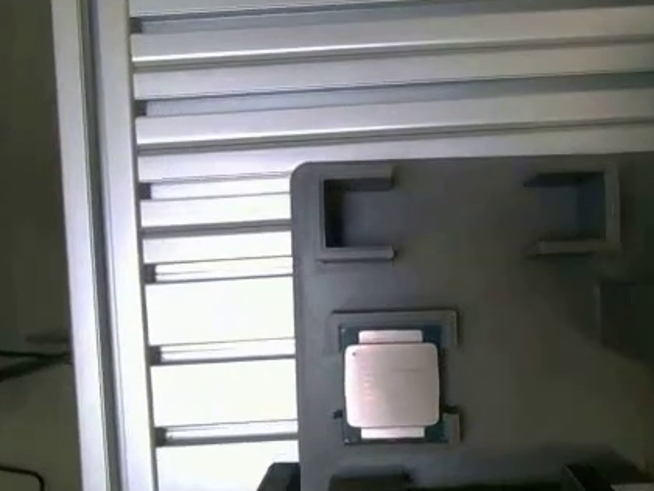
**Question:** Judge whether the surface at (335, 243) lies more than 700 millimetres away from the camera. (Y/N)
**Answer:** N.

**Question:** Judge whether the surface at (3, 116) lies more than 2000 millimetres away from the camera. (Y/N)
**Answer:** N.

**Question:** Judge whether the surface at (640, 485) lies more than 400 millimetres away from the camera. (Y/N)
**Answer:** N.

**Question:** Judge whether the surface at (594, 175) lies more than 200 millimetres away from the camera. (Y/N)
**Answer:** Y.

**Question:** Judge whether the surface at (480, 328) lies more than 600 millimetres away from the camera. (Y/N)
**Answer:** N.

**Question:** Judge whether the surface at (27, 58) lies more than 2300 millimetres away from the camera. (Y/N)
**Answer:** N.

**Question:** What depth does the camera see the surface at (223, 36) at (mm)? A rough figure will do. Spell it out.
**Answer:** Three hundred two millimetres.

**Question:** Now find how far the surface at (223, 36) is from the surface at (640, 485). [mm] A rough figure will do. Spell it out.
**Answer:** Two hundred seventy-eight millimetres.

